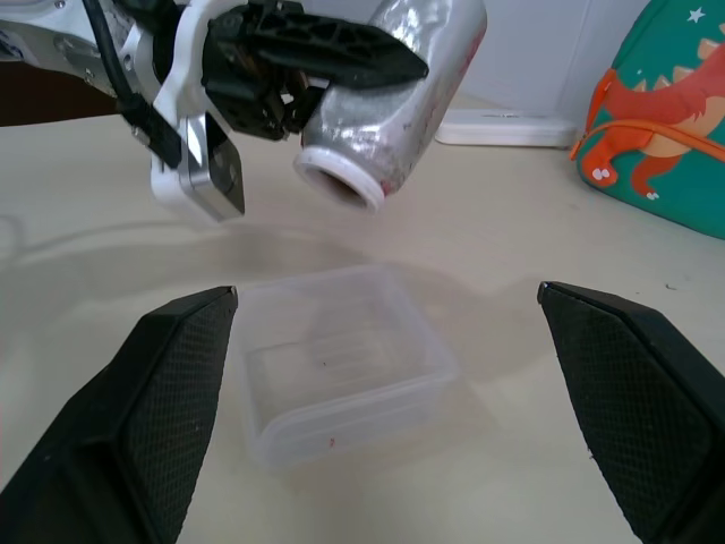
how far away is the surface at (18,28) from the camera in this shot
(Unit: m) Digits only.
0.228
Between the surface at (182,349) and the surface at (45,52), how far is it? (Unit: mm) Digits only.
246
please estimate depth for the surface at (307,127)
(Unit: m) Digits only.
0.193
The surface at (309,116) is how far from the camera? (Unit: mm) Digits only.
207
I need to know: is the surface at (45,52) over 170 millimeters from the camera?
yep
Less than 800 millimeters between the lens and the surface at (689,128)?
yep
